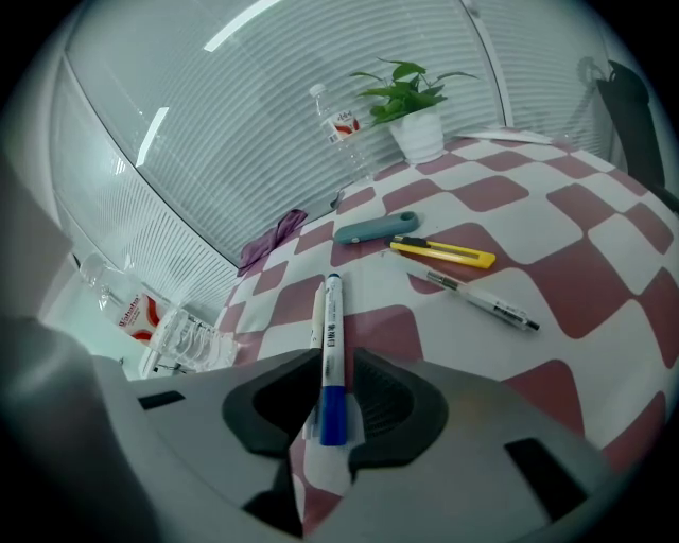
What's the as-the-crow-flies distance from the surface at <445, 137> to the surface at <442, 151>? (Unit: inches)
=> The distance is about 4.9 inches.
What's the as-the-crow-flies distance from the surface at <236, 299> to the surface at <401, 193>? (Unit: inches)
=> The distance is about 15.1 inches.
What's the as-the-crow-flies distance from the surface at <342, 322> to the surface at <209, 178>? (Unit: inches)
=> The distance is about 23.2 inches.
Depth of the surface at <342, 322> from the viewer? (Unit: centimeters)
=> Roughly 13.1 centimeters.
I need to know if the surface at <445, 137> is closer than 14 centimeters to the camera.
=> No.
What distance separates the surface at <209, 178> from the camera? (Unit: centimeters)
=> Depth: 38.7 centimeters.
